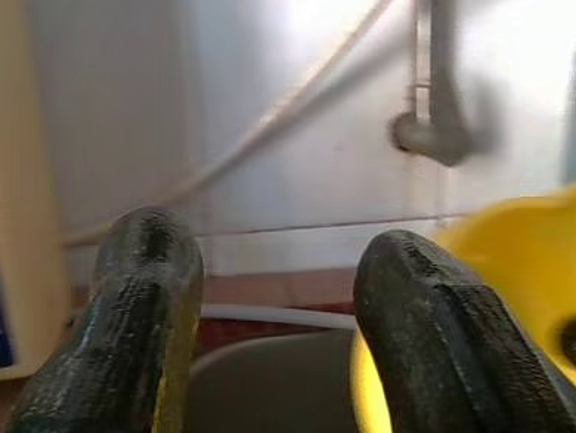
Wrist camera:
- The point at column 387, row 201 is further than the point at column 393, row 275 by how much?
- Close to 40.1 cm.
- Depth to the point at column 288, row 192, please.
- Somewhere near 47.1 cm.
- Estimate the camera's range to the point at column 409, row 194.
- The camera is 49.0 cm from the point at column 409, row 194.
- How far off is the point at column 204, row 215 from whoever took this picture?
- Roughly 46.2 cm.
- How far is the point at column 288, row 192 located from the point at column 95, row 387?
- Close to 41.5 cm.
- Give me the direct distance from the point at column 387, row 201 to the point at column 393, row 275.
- They're about 40.7 cm apart.
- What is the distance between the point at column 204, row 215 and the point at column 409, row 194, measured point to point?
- Roughly 16.6 cm.
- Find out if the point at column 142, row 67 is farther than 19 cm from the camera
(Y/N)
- Y
